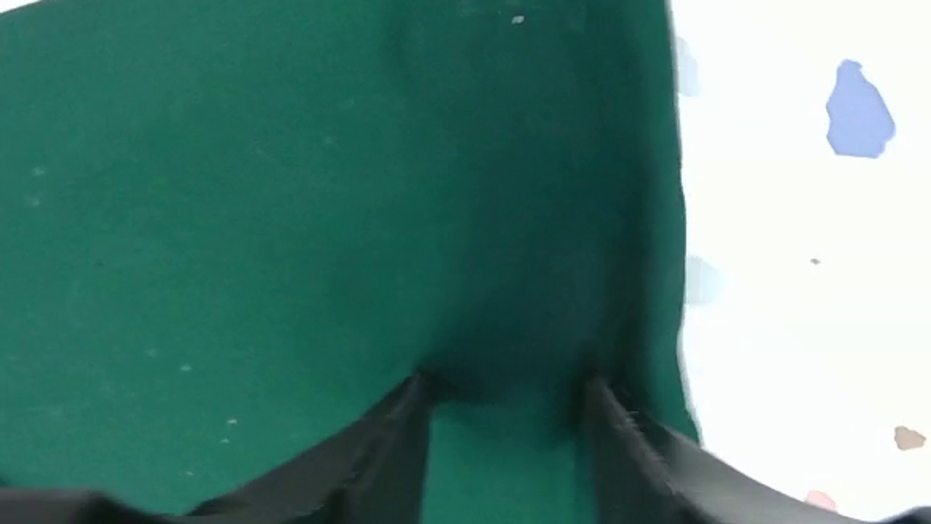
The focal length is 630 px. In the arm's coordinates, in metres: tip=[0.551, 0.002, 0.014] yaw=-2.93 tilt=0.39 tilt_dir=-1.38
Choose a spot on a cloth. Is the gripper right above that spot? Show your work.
Cloth: pixel (229, 205)
Spot straight below the gripper: (505, 385)
Error right in the image ≈ -0.054 m
Error up in the image ≈ 0.046 m
Image right, in the arm's axes = (cos(yaw), sin(yaw)) = (cos(-2.93), sin(-2.93)) = (-0.978, -0.210)
Image up, in the arm's axes = (-sin(yaw), cos(yaw)) = (0.210, -0.978)
Move = error right · image right + error up · image up = -0.054 · (-0.978, -0.210) + 0.046 · (0.210, -0.978) = (0.062, -0.034) m
Goal = tip + move = (0.551, 0.002) + (0.062, -0.034) = (0.613, -0.032) m
Length of the move = √(0.062² + (-0.034)²) = 0.071 m
Lined up (within 0.02 m)? 0.071 ≥ 0.02, so no
